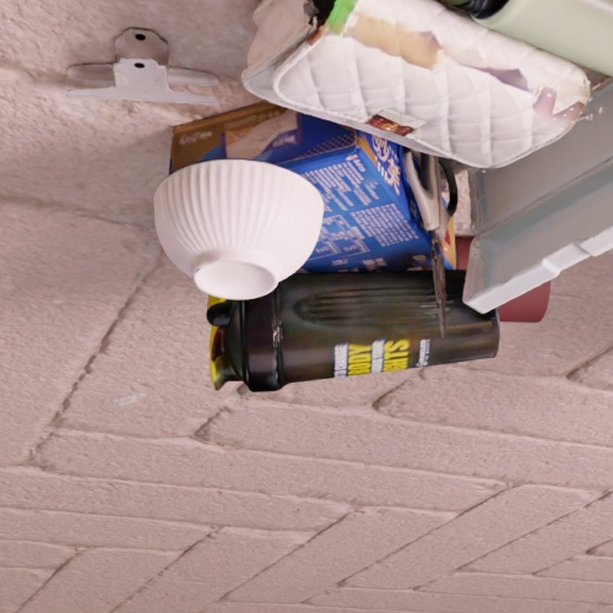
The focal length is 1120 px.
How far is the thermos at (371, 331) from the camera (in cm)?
87.1
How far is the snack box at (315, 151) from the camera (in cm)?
87.2
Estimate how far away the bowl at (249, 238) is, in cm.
77.9
